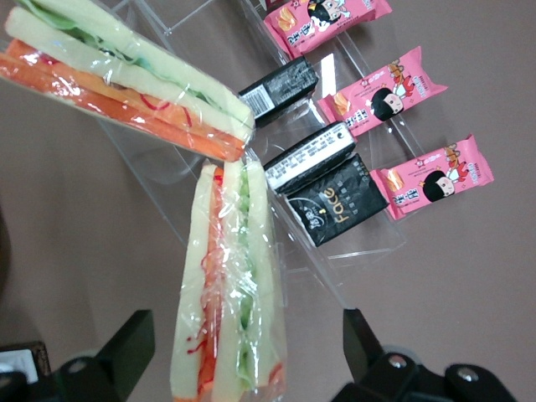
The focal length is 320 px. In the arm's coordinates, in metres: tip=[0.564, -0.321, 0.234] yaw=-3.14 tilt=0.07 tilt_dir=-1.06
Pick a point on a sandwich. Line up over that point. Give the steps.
Sandwich: pixel (228, 286)
Where the gripper would land: (253, 304)
Error right in the picture ≈ -0.014 m
Error up in the picture ≈ 0.008 m
Picture right, in the arm's axes = (cos(yaw), sin(yaw)) = (cos(-3.14), sin(-3.14)) = (-1.000, -0.002)
Picture up, in the arm's axes = (-sin(yaw), cos(yaw)) = (0.002, -1.000)
Move = error right · picture right + error up · picture up = -0.014 · (-1.000, -0.002) + 0.008 · (0.002, -1.000) = (0.014, -0.008) m
Target = tip + move = (0.564, -0.321) + (0.014, -0.008) = (0.578, -0.329) m
Length of the move = √(0.014² + (-0.008)²) = 0.016 m
Lined up before the move (within 0.02 m)? 0.016 < 0.02, so yes
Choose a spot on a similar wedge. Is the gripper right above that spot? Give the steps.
Similar wedge: pixel (126, 79)
Where the gripper would land: (253, 304)
Error right in the picture ≈ -0.066 m
Error up in the picture ≈ 0.118 m
Picture right, in the arm's axes = (cos(yaw), sin(yaw)) = (cos(-3.14), sin(-3.14)) = (-1.000, -0.002)
Picture up, in the arm's axes = (-sin(yaw), cos(yaw)) = (0.002, -1.000)
Move = error right · picture right + error up · picture up = -0.066 · (-1.000, -0.002) + 0.118 · (0.002, -1.000) = (0.066, -0.118) m
Target = tip + move = (0.564, -0.321) + (0.066, -0.118) = (0.630, -0.439) m
Length of the move = √(0.066² + (-0.118)²) = 0.135 m
Lined up (within 0.02 m)? 0.135 ≥ 0.02, so no
